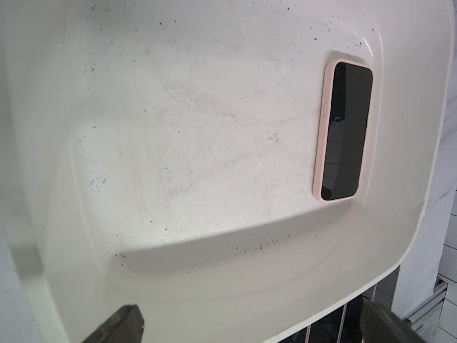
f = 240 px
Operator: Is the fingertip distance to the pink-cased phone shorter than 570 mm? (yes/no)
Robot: yes
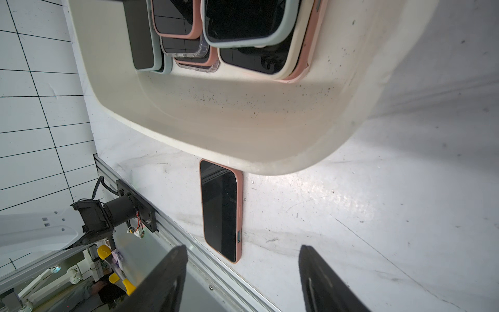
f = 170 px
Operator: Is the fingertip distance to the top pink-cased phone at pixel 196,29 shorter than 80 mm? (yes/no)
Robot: no
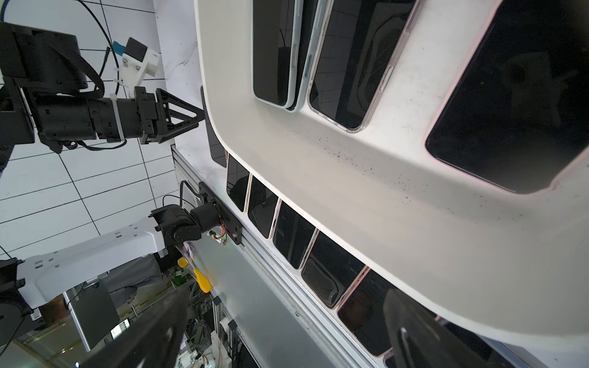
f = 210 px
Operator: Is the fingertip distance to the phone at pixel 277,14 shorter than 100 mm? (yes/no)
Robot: no
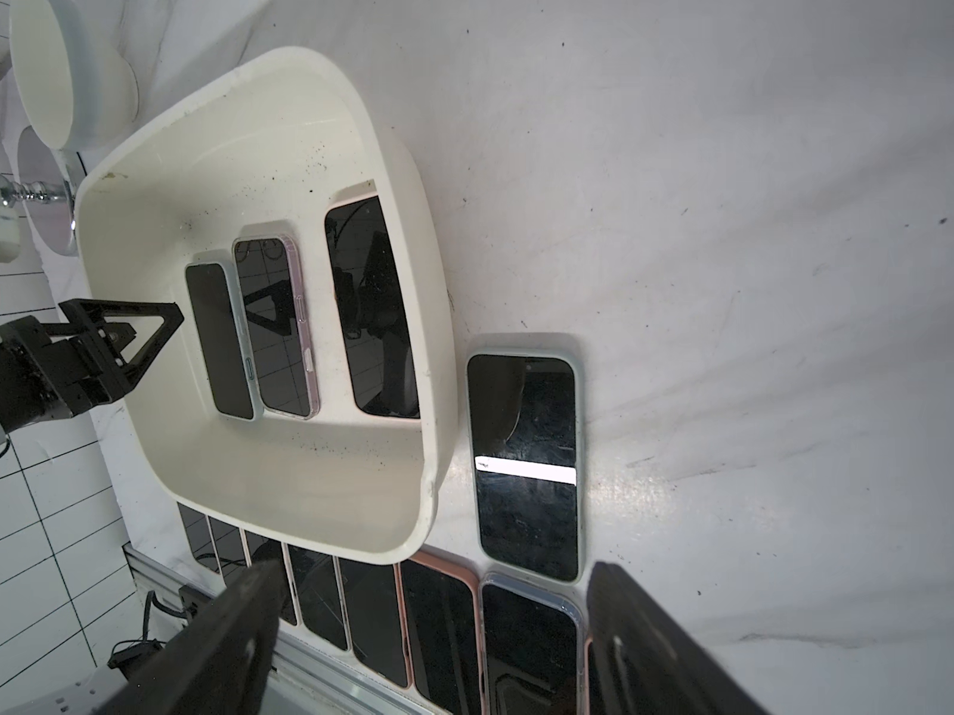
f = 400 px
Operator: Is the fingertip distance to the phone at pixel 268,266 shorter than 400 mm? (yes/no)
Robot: yes
